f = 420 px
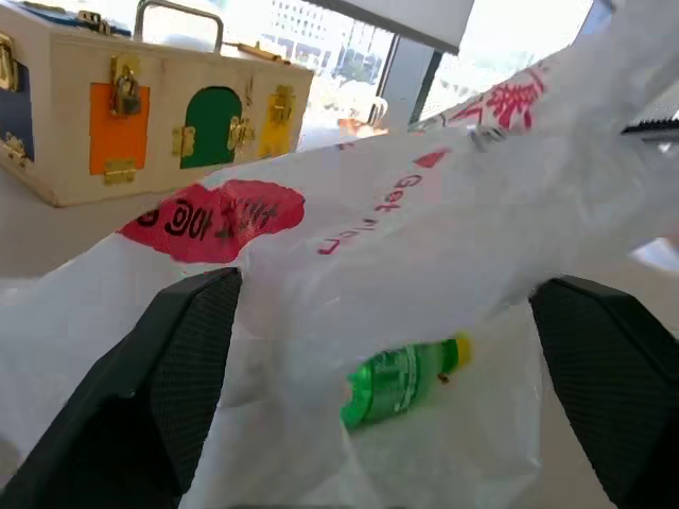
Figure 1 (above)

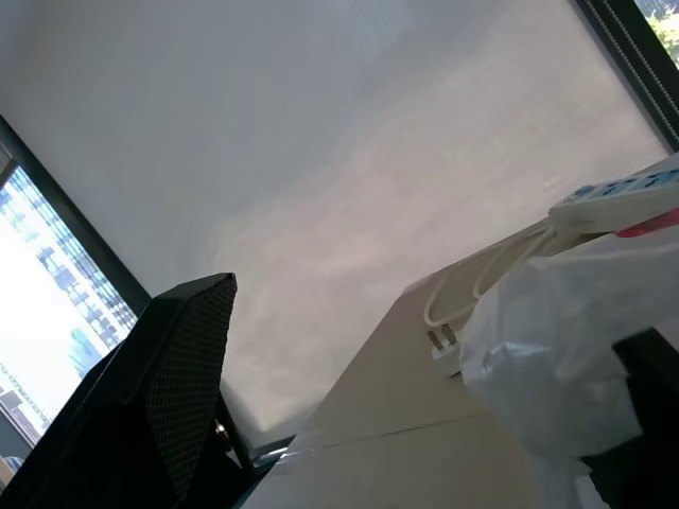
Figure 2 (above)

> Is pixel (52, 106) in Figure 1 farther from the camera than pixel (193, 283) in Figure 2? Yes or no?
yes
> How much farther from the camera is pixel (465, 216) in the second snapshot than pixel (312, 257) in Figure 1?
69.4 centimetres
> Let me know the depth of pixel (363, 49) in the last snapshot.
~74.4 centimetres
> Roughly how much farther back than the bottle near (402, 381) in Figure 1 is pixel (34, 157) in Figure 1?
~12.3 centimetres
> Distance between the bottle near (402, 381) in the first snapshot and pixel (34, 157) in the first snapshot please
~34.7 centimetres
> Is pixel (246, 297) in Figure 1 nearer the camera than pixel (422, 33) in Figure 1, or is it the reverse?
pixel (246, 297) in Figure 1
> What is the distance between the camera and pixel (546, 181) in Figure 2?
~73.2 centimetres
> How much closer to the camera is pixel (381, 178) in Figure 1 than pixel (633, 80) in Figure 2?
50.4 centimetres
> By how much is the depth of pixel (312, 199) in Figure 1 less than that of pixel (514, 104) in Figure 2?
58.2 centimetres
